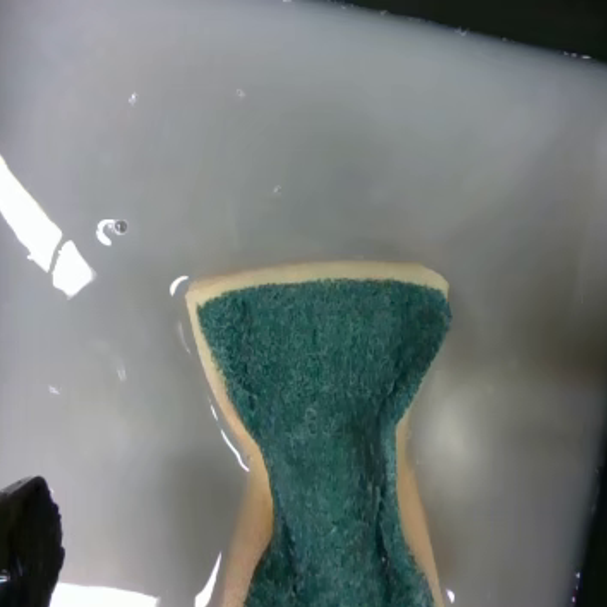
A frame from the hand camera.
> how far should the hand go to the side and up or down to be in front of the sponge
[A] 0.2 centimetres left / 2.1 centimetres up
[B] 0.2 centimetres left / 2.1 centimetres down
A
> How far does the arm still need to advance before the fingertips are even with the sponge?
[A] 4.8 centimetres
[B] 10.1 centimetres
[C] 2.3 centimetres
C
